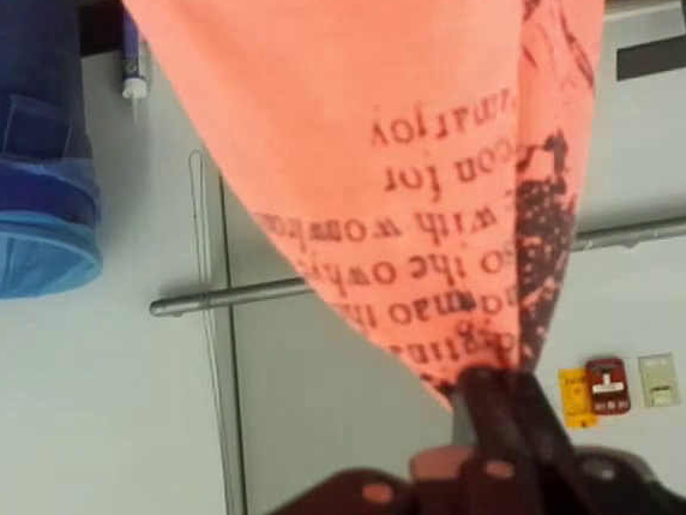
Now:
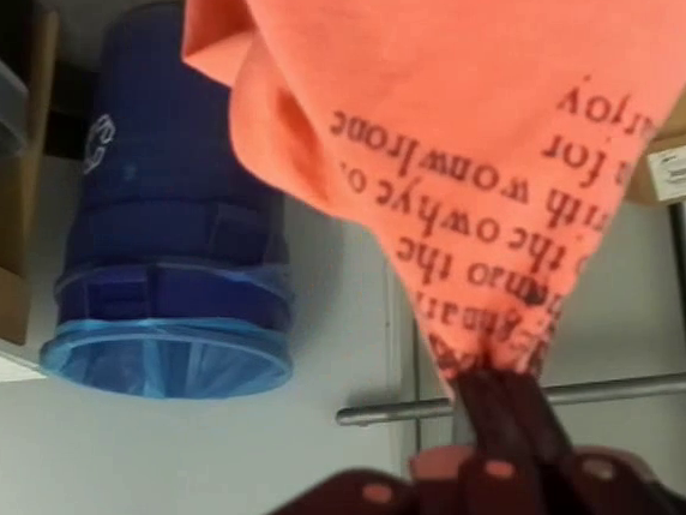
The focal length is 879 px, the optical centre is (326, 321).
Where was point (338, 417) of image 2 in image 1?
[152, 308]
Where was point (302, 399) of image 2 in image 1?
[115, 293]
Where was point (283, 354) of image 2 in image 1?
[92, 248]
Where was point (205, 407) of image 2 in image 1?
[15, 307]
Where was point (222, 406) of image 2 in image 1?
[32, 305]
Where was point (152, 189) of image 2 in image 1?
out of view
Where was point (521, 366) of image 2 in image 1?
on the gripper
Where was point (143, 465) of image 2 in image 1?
out of view
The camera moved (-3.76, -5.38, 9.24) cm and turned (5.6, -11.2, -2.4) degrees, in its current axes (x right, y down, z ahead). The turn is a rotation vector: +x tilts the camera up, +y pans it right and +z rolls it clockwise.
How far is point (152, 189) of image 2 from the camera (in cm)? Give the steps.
Match in image 1: out of view, so can't triangulate
Depth by eye ≈ 193.4 cm
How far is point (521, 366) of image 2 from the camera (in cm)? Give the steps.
Match in image 1: it moves with the camera, so can't triangulate
Depth by eye ≈ 16.1 cm
